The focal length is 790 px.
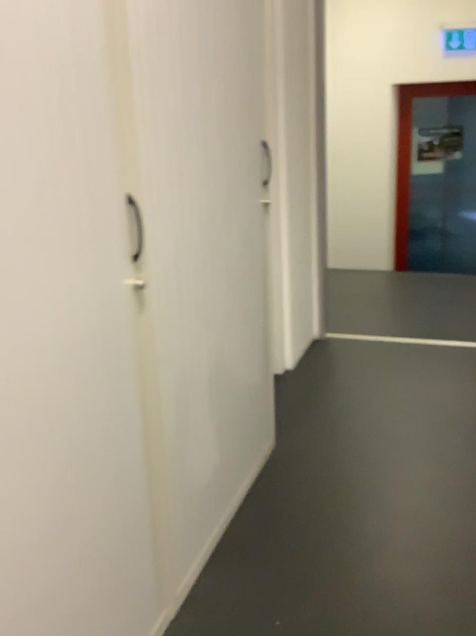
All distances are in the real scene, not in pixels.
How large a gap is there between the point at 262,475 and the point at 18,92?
6.05ft

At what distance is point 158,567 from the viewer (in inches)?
81.9

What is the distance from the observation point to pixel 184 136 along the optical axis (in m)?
2.07

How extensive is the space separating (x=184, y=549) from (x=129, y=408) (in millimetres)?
608

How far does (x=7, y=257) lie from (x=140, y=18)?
72cm

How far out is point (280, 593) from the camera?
221 cm

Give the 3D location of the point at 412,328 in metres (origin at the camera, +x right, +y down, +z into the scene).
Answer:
(0.93, 0.05, 4.20)

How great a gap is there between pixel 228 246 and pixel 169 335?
549 mm

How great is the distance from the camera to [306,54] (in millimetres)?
3517

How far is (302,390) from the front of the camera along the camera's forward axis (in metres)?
3.53

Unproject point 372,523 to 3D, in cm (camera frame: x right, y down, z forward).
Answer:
(43, 66, 251)

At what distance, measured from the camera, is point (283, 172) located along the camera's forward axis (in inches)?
139

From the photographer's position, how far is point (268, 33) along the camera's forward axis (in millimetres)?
3248

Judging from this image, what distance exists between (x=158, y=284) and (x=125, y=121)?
0.43 meters

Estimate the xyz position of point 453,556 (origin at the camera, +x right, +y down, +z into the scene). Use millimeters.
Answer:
(641, 709, 2327)

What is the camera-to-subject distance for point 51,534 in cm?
152

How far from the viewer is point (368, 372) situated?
369 cm
